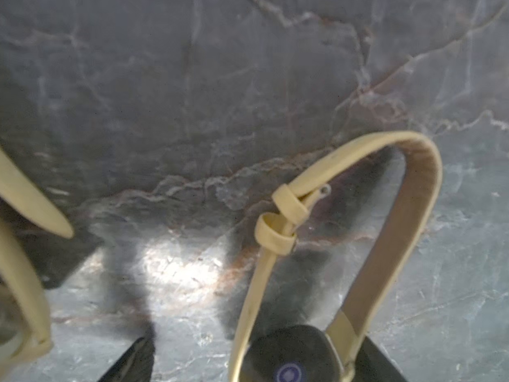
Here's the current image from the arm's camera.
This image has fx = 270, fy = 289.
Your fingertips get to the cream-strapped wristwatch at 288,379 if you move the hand 0.5 inches to the right, 0.0 inches down and 0.3 inches back.
